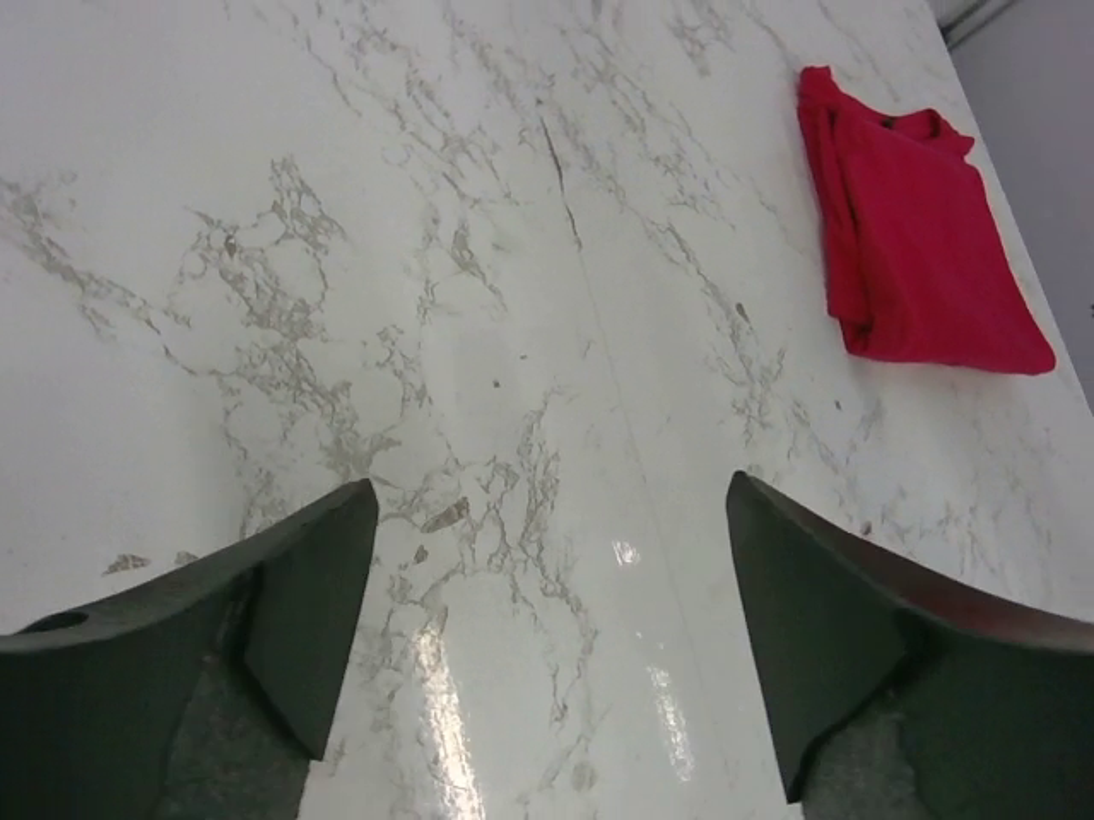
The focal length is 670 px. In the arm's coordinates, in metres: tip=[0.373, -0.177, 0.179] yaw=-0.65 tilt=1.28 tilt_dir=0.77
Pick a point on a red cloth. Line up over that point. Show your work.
Red cloth: at (920, 281)
Going straight down, the gripper lands at: (385, 580)
Offset right in the image ≈ 0.351 m
Offset up in the image ≈ 0.222 m
Image right, in the arm's axes = (cos(yaw), sin(yaw)) = (cos(-0.65), sin(-0.65)) = (0.796, -0.605)
Image up, in the arm's axes = (-sin(yaw), cos(yaw)) = (0.605, 0.796)
Move = offset right × image right + offset up × image up = 0.351 × (0.796, -0.605) + 0.222 × (0.605, 0.796) = (0.414, -0.036) m
Goal = tip + move = (0.373, -0.177) + (0.414, -0.036) = (0.787, -0.213) m
Length of the move = √(0.414² + (-0.036)²) = 0.416 m
Lined up before moving (within 0.02 m)? 0.416 ≥ 0.02, so no
